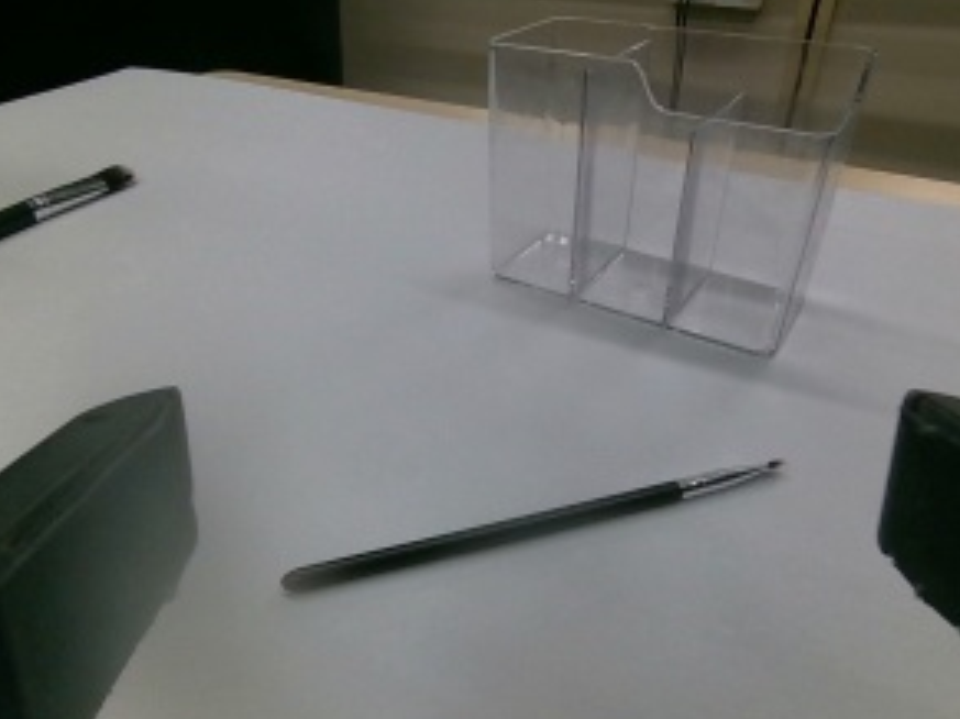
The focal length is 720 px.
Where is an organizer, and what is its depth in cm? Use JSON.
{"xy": [674, 130], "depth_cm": 24.3}
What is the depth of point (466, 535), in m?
0.20
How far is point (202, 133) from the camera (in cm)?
50.1
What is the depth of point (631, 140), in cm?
25.3
